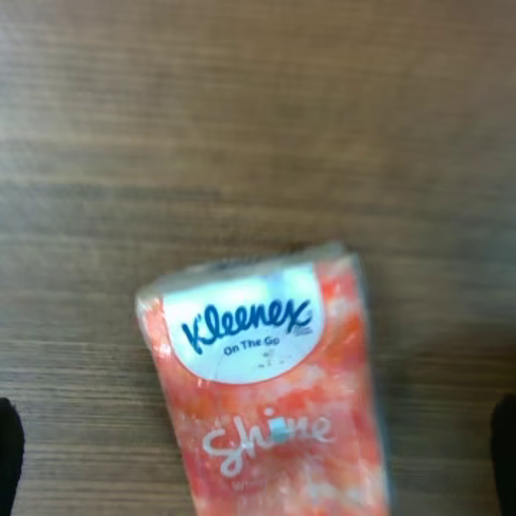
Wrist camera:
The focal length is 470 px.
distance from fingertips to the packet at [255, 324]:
2.4 centimetres
